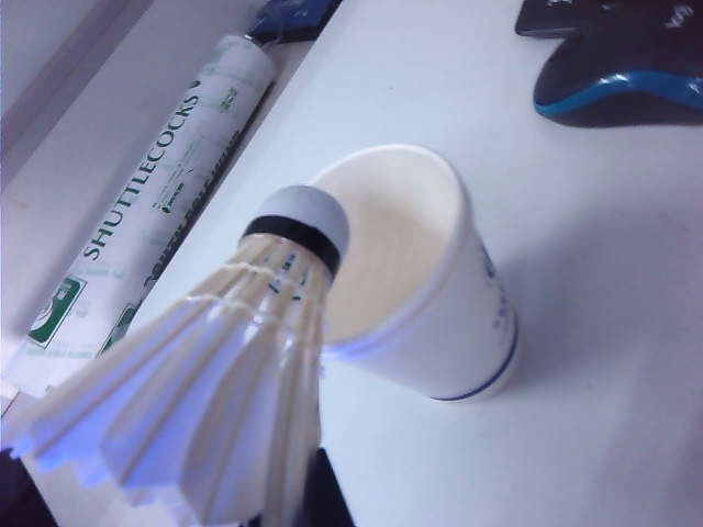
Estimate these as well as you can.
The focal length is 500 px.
### Depth-wise, which is further back, the spot at (285, 32) or the spot at (336, 62)?
It's the spot at (285, 32).

### Is the spot at (266, 168) set back farther from the camera than the cup? True or false?
True

### When you look at this photo, can you tell me which of the two, the badminton at (214, 412) or the spot at (32, 234), is positioned farther away from the camera that took it?
My answer is the spot at (32, 234).

### Can you tell me whether the shuttlecock tube at (166, 187) or the spot at (667, 447) is closer to the camera?
The spot at (667, 447) is in front.

### Work out which of the spot at (450, 481) and the spot at (323, 250) is closer to the camera.
The spot at (323, 250), by the look of it.

